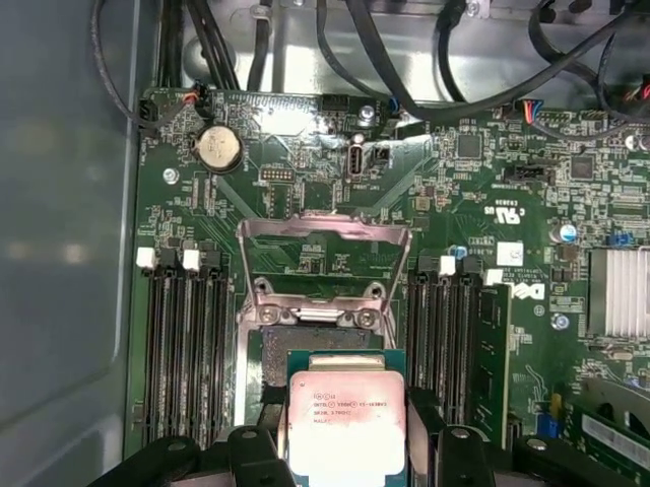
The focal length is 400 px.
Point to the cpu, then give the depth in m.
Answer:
[347,424], 0.148 m

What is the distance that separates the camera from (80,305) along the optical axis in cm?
15.8

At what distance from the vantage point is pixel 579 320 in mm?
200

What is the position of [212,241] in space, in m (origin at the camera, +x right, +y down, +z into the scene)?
(-0.054, -0.004, 0.197)

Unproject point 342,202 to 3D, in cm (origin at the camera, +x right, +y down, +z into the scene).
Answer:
(1.0, -2.3, 19.9)

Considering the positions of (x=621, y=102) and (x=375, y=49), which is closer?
(x=375, y=49)

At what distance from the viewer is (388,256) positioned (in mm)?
199

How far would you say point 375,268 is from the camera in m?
0.199

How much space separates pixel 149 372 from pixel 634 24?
0.992 ft

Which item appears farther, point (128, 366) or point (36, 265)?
point (128, 366)

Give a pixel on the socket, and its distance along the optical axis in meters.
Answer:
(323,303), 0.191 meters

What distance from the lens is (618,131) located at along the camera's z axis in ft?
0.651

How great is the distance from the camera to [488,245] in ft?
0.657

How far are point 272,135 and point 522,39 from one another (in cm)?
14.6

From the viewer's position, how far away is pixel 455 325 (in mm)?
195

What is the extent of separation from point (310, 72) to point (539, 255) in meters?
0.152

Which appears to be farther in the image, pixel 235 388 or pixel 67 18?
pixel 235 388

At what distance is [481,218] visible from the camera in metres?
0.201

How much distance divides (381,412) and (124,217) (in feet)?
0.472
